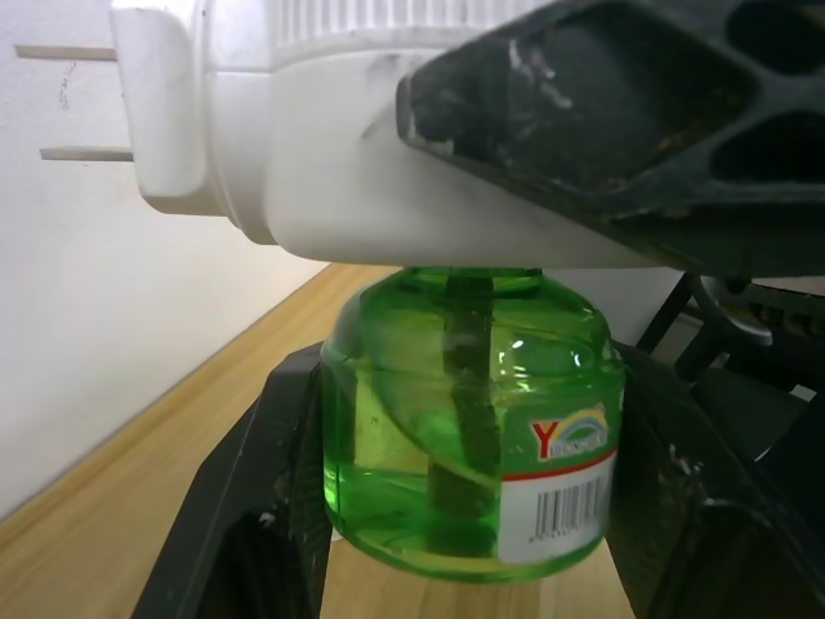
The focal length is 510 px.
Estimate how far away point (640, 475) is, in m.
0.07
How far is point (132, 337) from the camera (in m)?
0.25
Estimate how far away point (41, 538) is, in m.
0.20
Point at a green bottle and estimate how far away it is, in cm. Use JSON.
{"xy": [473, 381], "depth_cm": 6.2}
